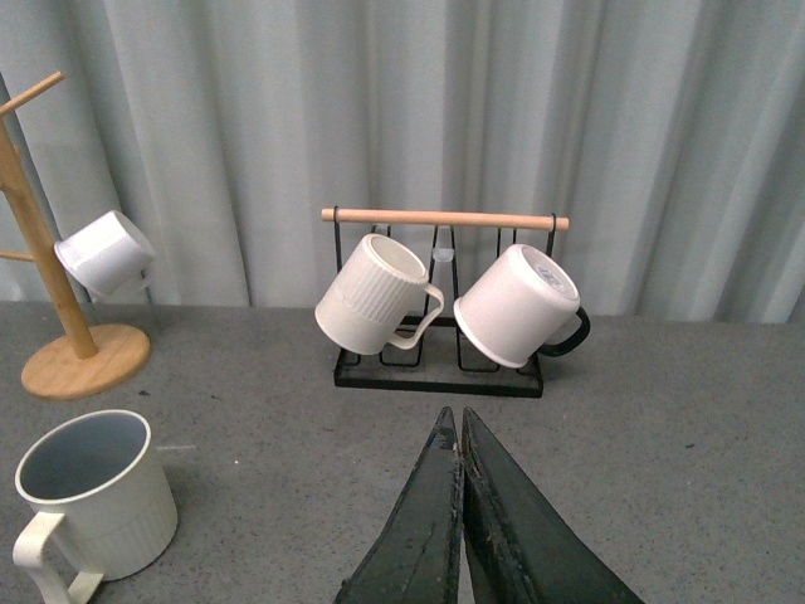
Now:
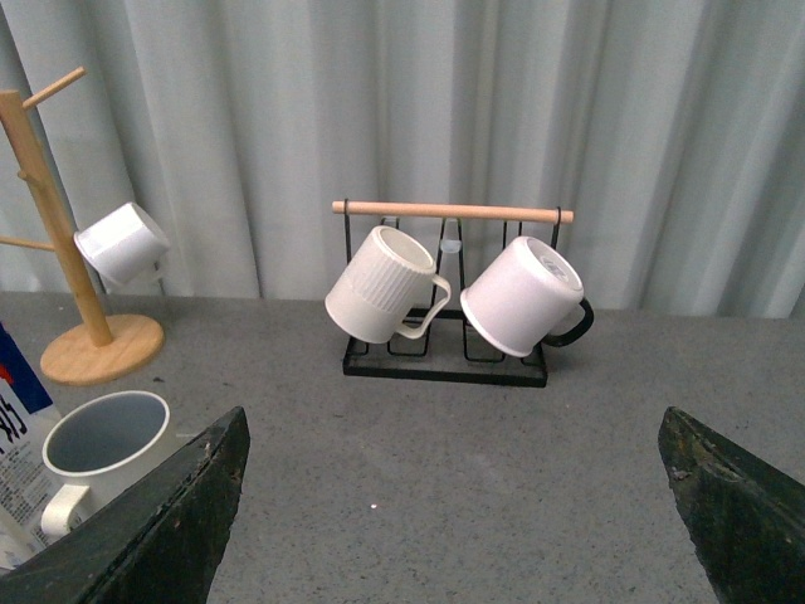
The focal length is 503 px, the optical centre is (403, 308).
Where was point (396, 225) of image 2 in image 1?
[388, 233]
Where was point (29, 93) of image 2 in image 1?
[7, 98]
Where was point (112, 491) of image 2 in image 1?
[90, 518]
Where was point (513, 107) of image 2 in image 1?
[507, 110]
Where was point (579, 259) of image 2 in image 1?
[575, 265]
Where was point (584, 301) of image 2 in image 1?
[580, 310]
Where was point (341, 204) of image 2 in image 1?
[330, 212]
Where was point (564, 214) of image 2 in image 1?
[559, 221]
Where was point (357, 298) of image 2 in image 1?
[348, 309]
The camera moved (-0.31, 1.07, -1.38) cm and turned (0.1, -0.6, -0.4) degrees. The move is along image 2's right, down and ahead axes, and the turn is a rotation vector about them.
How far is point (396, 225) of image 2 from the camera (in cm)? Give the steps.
In image 1: (388, 233)
Lens distortion: small
Corrected for the turn = (388, 233) rotated by (-0.1, 0.6, 0.4) degrees = (394, 234)
Shift in y = 234 − 225 = 9 px, too small to triangulate
Depth by eye ≈ 56.2 cm
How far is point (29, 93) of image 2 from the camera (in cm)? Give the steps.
In image 1: (7, 98)
Lens distortion: small
Corrected for the turn = (7, 98) rotated by (-0.1, 0.6, 0.4) degrees = (17, 98)
Shift in x = 17 − 29 = -12 px
Pixels from centre = 17 − 403 = -386 px
Depth = (focal length × move right − pixels from centre × move ahead) ÷ shift = (503 × (-0.31) − (-386) × (-1.38)) ÷ (-12) = (-155.93 − 532.68) ÷ (-12) = -688.61 ÷ (-12) = 57.4 cm
